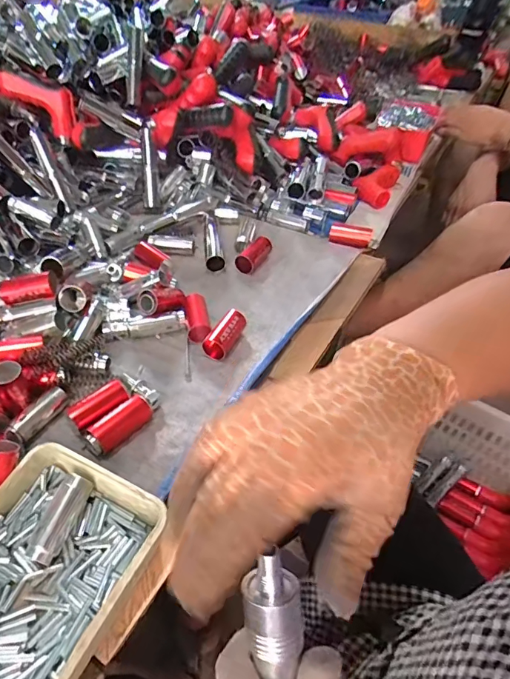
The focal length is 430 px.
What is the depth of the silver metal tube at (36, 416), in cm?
44.4
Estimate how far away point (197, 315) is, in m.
0.53
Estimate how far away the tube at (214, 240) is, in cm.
66.3
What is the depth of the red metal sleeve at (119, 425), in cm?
43.2
